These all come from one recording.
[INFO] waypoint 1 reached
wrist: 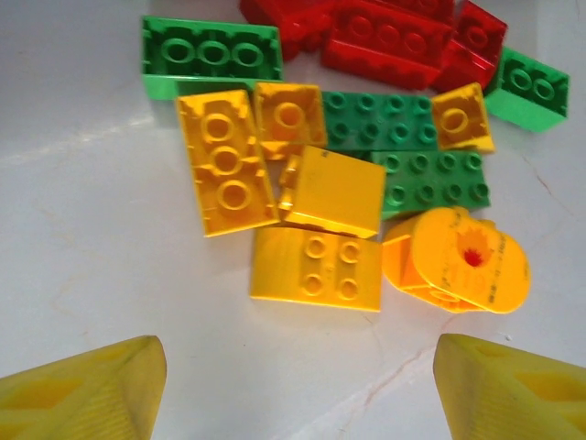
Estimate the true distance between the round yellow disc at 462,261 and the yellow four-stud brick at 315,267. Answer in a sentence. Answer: In the real scene, the round yellow disc at 462,261 and the yellow four-stud brick at 315,267 are separated by 6.7 cm, point to point.
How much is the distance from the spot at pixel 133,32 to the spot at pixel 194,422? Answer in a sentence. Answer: The vector from the spot at pixel 133,32 to the spot at pixel 194,422 has a length of 18.9 cm.
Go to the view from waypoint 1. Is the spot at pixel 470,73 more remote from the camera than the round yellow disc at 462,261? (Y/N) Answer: Y.
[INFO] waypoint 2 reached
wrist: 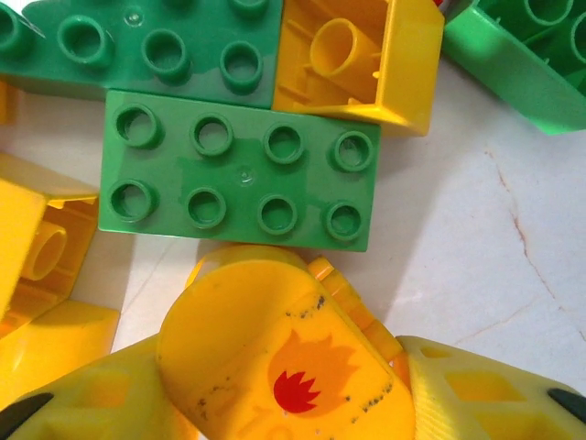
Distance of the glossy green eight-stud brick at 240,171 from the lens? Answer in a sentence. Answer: Relative to the camera, the glossy green eight-stud brick at 240,171 sits at a depth of 8.2 cm.
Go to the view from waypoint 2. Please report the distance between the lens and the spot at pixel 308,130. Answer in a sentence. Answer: Measured from the camera, the spot at pixel 308,130 is 8.3 cm away.
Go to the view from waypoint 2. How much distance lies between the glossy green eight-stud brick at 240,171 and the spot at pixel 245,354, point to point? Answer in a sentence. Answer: The Euclidean distance from the glossy green eight-stud brick at 240,171 to the spot at pixel 245,354 measures 3.9 cm.
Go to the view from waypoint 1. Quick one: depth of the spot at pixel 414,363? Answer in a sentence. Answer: The distance between the lens and the spot at pixel 414,363 is 17.7 cm.
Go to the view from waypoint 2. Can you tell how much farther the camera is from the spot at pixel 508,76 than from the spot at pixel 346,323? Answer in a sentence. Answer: The front-to-back separation from the spot at pixel 346,323 back to the spot at pixel 508,76 is 2.3 cm.
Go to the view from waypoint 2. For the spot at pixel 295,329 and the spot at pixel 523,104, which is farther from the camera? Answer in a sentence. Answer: Looking at the spot at pixel 295,329 and the spot at pixel 523,104, the one further back is the spot at pixel 523,104.
